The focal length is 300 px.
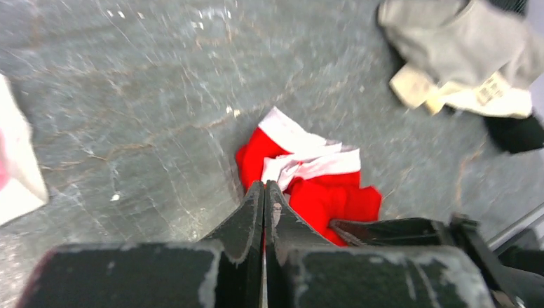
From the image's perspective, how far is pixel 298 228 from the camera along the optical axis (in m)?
0.088

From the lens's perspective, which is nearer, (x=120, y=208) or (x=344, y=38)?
(x=120, y=208)

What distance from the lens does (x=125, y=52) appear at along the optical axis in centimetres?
21.4

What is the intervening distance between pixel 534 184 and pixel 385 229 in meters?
0.469

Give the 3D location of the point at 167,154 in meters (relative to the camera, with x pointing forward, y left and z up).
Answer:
(0.216, 0.075, 0.000)

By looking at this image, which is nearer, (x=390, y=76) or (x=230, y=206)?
(x=230, y=206)

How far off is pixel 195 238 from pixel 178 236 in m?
0.012

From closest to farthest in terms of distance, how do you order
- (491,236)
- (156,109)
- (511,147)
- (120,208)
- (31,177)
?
(31,177) → (120,208) → (156,109) → (491,236) → (511,147)

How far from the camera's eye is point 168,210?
20.9 cm

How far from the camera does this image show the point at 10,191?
15.1cm

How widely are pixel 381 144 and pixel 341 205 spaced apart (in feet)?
0.366

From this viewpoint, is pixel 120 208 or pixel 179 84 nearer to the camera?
pixel 120 208

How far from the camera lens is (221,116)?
0.797 ft

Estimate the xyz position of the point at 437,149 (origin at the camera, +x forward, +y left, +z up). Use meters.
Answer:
(0.395, -0.215, 0.006)

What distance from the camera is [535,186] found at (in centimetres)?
53.1

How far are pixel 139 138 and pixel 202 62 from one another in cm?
8.1

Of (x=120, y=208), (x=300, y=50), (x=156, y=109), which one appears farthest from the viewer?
(x=300, y=50)

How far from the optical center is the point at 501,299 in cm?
15.3

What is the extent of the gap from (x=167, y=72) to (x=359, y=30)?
241 mm

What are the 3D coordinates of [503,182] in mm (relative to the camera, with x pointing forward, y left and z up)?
(474, -363, -44)

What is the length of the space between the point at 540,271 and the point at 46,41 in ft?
1.822

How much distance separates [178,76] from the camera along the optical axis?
23.1 centimetres

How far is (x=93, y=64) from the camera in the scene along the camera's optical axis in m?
0.202
